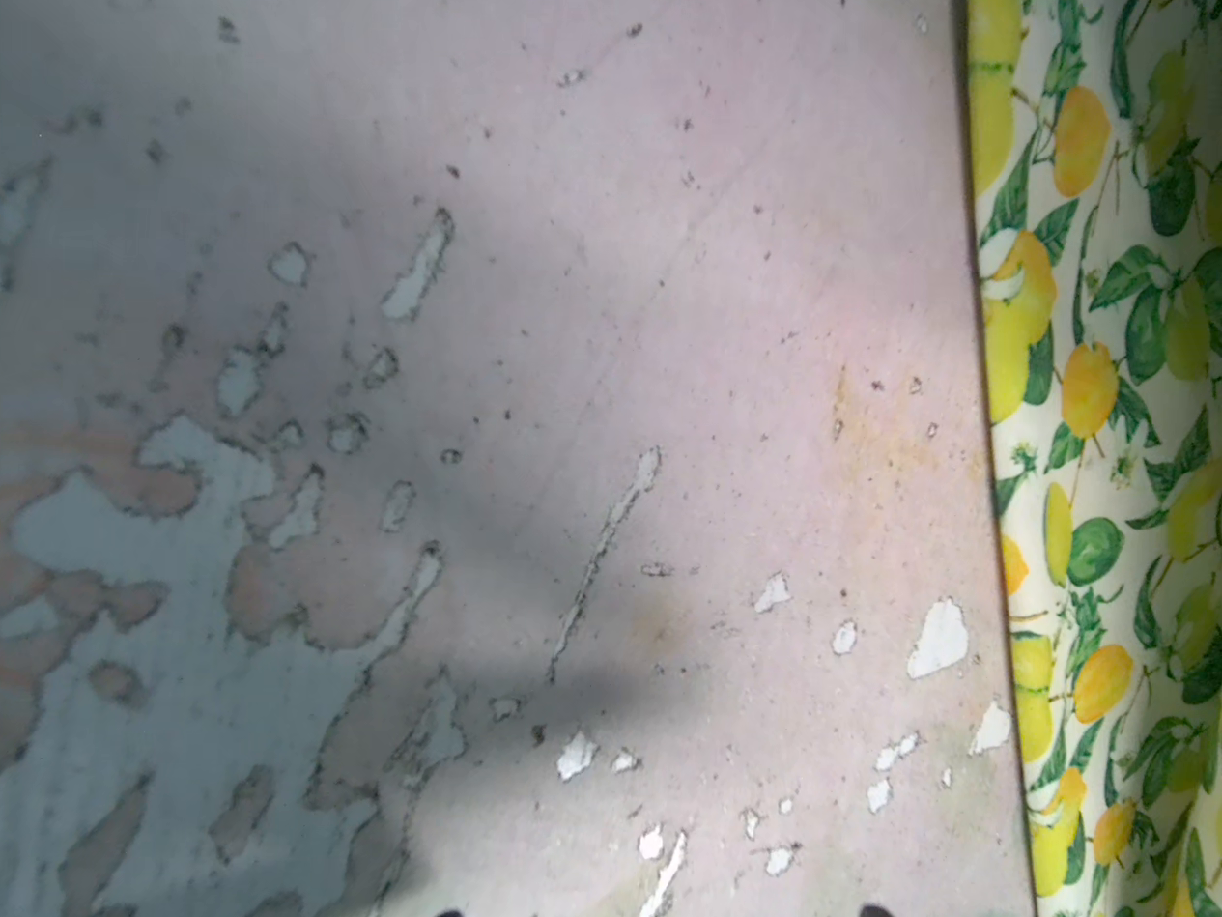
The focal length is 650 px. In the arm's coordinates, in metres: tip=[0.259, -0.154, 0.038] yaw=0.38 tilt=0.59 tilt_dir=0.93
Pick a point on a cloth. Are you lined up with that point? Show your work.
Cloth: at (1186, 729)
Where the gripper would land: (595, 813)
Error right in the image ≈ 0.198 m
Error up in the image ≈ -0.027 m (measured parallel to the ground, though from here the point appears above the landing spot)
Image right, in the arm's axes = (cos(yaw), sin(yaw)) = (cos(0.38), sin(0.38)) = (0.929, 0.371)
Image up, in the arm's axes = (-sin(yaw), cos(yaw)) = (-0.371, 0.929)
Move = error right × image right + error up × image up = 0.198 × (0.929, 0.371) + (-0.027) × (-0.371, 0.929) = (0.194, 0.048) m
New position = tip + move = (0.259, -0.154) + (0.194, 0.048) = (0.453, -0.106) m
Length of the move = √(0.194² + 0.048²) = 0.200 m
Lined up (within 0.02 m)? 0.200 ≥ 0.02, so no
